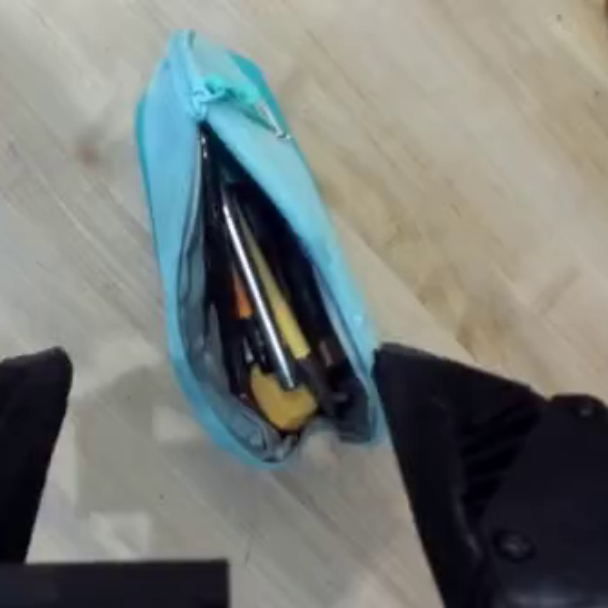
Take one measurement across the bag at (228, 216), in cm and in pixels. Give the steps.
Actual size ~ 21.9 cm
Edge pixels: (170, 42), (303, 440)
Size in pixels = sqrt((303 - 170)**2 + (440 - 42)**2) = 420 px
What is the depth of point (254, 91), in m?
0.34
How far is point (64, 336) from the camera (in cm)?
38.4
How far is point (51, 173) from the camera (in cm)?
38.7
